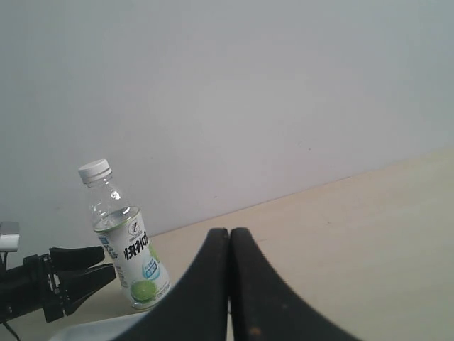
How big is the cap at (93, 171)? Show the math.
Actual size ≈ 3.8 cm
Opposite edges: (80, 177), (109, 165)
Size in the image = √((109 − 80)² + (177 − 165)²) = 31 px
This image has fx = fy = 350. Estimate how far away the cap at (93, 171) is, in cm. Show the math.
Depth = focal length × actual size ÷ size in the image = 350 × 3.8 ÷ 31 = 42.9 cm
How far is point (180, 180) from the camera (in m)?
0.692
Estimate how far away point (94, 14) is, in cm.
58.2
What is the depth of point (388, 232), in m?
0.491
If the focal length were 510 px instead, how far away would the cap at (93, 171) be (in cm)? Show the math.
Depth = focal length × actual size ÷ size in the image = 510 × 3.8 ÷ 31 = 62.5 cm
